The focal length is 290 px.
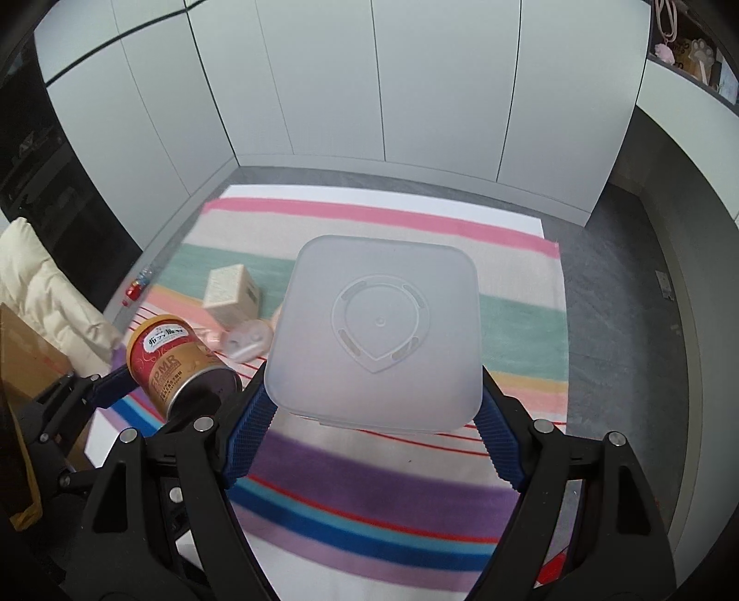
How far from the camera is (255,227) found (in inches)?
15.48

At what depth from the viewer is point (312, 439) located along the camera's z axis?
0.228 meters

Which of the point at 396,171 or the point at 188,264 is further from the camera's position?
the point at 396,171

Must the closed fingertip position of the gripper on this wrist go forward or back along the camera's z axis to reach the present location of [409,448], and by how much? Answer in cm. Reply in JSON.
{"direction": "forward", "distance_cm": 8.9}

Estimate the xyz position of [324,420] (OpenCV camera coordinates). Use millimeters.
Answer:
(-16, 46, 94)

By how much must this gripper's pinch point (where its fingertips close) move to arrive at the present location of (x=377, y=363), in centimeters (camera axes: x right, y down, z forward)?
(0.1, -1.1, -2.9)

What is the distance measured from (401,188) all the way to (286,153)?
2.022 feet

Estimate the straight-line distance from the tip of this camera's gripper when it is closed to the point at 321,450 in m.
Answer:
0.147

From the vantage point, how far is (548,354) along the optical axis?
250 mm

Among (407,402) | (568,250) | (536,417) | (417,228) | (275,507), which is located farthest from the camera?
(568,250)

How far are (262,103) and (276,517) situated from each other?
56.05 inches

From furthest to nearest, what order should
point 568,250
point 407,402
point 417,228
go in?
point 568,250 → point 417,228 → point 407,402

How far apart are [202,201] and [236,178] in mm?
222

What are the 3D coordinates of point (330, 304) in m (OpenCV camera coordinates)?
(-0.016, 0.005, 0.112)

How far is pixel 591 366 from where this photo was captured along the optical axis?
0.650 m

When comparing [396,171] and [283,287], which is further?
[396,171]

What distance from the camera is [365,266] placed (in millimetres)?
120

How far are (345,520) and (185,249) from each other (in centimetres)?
43.3

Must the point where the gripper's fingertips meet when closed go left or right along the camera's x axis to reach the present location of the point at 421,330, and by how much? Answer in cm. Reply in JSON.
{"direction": "right", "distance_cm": 1.8}

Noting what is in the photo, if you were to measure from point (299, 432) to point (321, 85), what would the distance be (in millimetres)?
1157

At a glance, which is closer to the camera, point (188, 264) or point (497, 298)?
point (497, 298)

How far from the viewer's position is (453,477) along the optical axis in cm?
19.9

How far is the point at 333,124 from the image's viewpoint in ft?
3.422

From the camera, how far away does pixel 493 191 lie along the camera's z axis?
104.0 cm

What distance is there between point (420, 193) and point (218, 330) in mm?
1001

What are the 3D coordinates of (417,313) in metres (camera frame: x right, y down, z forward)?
(0.018, 0.008, 0.108)

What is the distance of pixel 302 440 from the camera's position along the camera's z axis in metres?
0.228
